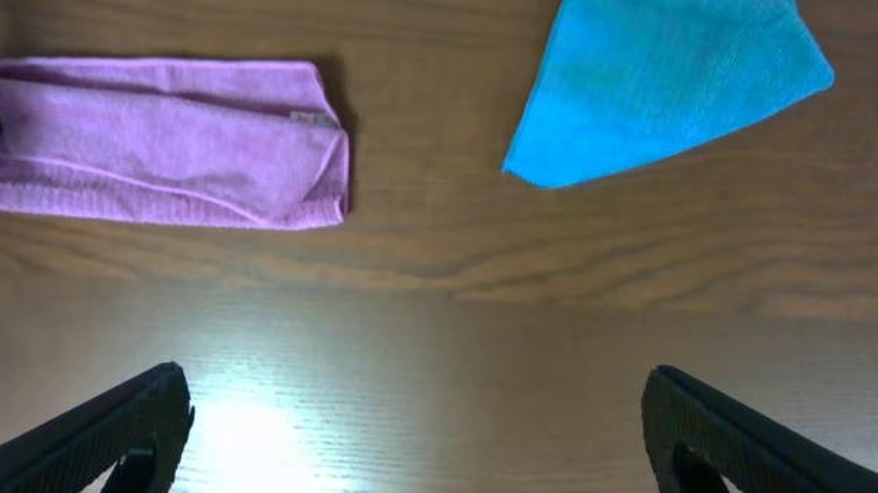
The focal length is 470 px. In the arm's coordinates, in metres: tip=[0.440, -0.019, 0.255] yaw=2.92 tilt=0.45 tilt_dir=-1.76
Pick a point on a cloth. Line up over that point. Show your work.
Cloth: pixel (682, 51)
Spot straight below the gripper: (415, 283)
Error right in the picture ≈ 0.185 m
Error up in the picture ≈ 0.166 m
Picture right, in the arm's axes = (cos(yaw), sin(yaw)) = (cos(2.92), sin(2.92)) = (-0.976, 0.220)
Picture up, in the arm's axes = (-sin(yaw), cos(yaw)) = (-0.220, -0.976)
Move = error right * picture right + error up * picture up = 0.185 * (-0.976, 0.220) + 0.166 * (-0.220, -0.976) = (-0.217, -0.121) m
New position = tip + move = (0.440, -0.019) + (-0.217, -0.121) = (0.223, -0.140) m
Distance to move = sqrt((-0.217)^2 + (-0.121)^2) = 0.248 m
Lined up before moving (within 0.02 m)? 0.248 >= 0.02, so no
